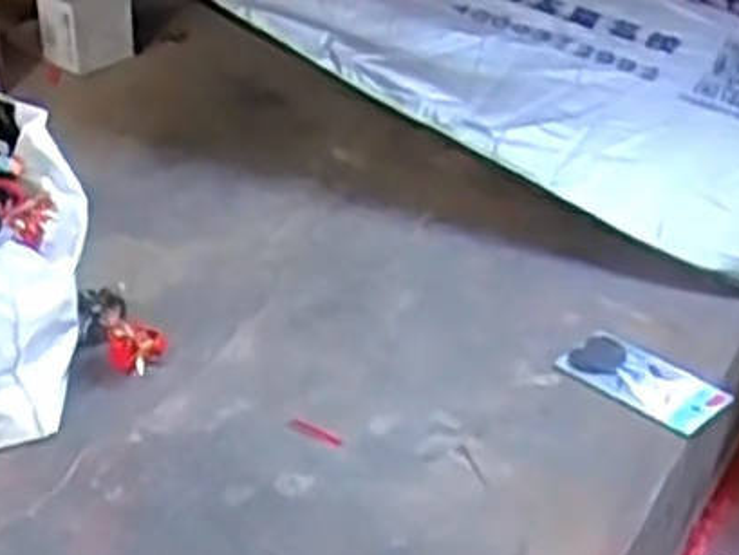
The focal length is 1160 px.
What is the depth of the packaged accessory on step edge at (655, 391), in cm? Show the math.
Endpoints: (573, 347), (713, 418)
True size ≈ 13.8 cm
Size in pixels = √((713 - 573)² + (418 - 347)²) = 157 px
Distance = focal length · true size / size in pixels = 1160 · 13.8 / 157 = 102.0 cm
